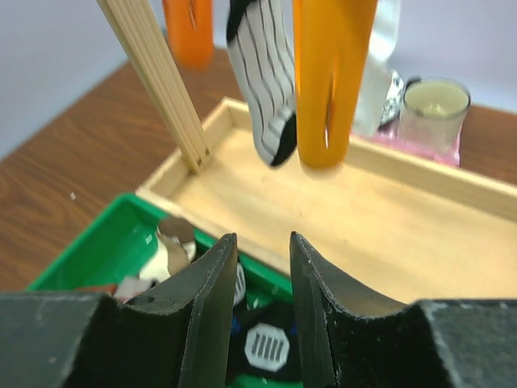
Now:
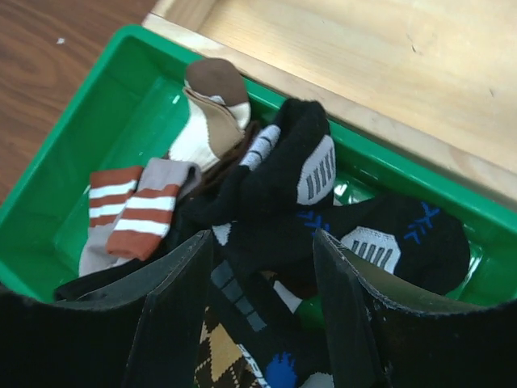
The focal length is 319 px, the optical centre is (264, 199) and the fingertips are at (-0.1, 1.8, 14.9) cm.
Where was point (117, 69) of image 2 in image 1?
[113, 219]
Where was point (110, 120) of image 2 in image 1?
[100, 251]
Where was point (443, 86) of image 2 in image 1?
[318, 236]
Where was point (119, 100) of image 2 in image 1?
[109, 238]
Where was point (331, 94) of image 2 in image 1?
[244, 239]
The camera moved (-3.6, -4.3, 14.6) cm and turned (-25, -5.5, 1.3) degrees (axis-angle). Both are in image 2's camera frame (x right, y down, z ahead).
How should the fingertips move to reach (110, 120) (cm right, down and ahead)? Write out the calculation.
Same point in image 1: (100, 251)
Lens distortion: small
Without the rotation = (100, 251) rotated by (25, 5.5, -1.3) degrees = (134, 113)
Disparity in x = 134 - 110 = 24 px
Pixels from centre = 134 - 264 = -130 px
Depth = (focal length × move right - pixels from centre × move ahead) / disparity = (319 × (-3.6) - (-130) × 14.6) / 24 = (-1148.4 - (-1898)) / 24 = 749.6 / 24 = 31.2 cm
Right of the camera ≈ -15.3 cm
Down from the camera ≈ -7.7 cm
From the fingertips = (right, down, depth) - fingertips = (-15.3, -7.7, 31.2) - (-0.1, 1.8, 14.9) = (-15.2, -9.5, 16.3) cm
Between the fingers? no
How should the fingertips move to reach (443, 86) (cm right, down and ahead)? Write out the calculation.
Same point in image 1: (318, 236)
Lens distortion: small
Without the rotation = (318, 236) rotated by (25, 5.5, -1.3) degrees = (353, 90)
Disparity in x = 353 - 443 = -90 px
Pixels from centre = 353 - 264 = 89 px
Depth = (focal length × move right - pixels from centre × move ahead) / disparity = (319 × (-3.6) - 89 × 14.6) / (-90) = (-1148.4 - 1299.4) / (-90) = -2447.8 / (-90) = 27.2 cm
Right of the camera ≈ 15.5 cm
Down from the camera ≈ -9.8 cm
From the fingertips = (right, down, depth) - fingertips = (15.5, -9.8, 27.2) - (-0.1, 1.8, 14.9) = (15.6, -11.6, 12.3) cm
Between the fingers? no
